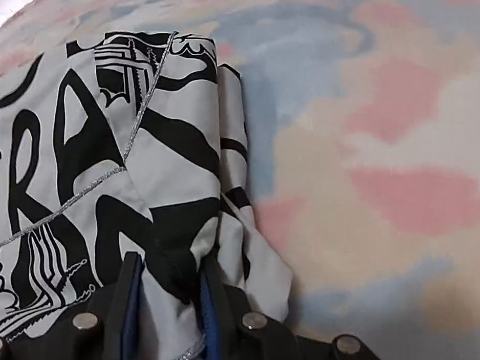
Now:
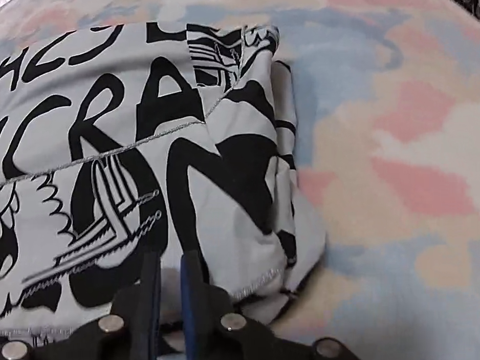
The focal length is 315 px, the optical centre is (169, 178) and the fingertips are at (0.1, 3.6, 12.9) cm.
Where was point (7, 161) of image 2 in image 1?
out of view
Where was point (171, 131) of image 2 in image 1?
[93, 187]
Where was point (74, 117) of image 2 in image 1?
[7, 178]
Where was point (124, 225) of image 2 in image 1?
[61, 298]
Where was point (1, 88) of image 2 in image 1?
out of view
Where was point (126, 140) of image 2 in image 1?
[54, 205]
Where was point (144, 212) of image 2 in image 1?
[77, 285]
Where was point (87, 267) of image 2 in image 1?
[21, 333]
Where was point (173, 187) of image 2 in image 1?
[102, 257]
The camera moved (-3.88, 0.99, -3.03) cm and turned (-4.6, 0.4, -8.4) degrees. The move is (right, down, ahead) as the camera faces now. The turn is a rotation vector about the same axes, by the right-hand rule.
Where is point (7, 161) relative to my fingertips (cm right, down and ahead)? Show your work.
In image 1: out of view, so can't triangulate
Depth ≈ 21.6 cm
Right of the camera ≈ -12.3 cm
Down from the camera ≈ -1.3 cm
From the fingertips = (right, down, depth) - fingertips = (-12.3, -1.3, 21.6) - (0.1, 3.6, 12.9) = (-12.4, -4.9, 8.7) cm
Between the fingers? no
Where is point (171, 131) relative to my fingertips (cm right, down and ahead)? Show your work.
In image 1: (93, 187)
Lens distortion: small
Without the rotation = (93, 187) rotated by (4.6, -0.4, 8.4) degrees = (92, 150)
Disparity in x = 92 - 171 = -79 px
Pixels from centre = 92 - 169 = -77 px
Depth = (focal length * move right - pixels from centre * move ahead) / disparity = (315 * (-3.88) - (-77) * (-3.03)) / (-79) = (-1222.2 - 233.31) / (-79) = -1455.51 / (-79) = 18.4 cm
Right of the camera = (x - centre x) * depth / focal length = (171 - 169) * 18.4 / 315 = 0.1 cm
Down from the camera = (y - centre y) * depth / focal length = (131 - 178) * 18.4 / 315 = -2.7 cm
From the fingertips = (right, down, depth) - fingertips = (0.1, -2.7, 18.4) - (0.1, 3.6, 12.9) = (0.0, -6.3, 5.5) cm
Between the fingers? no
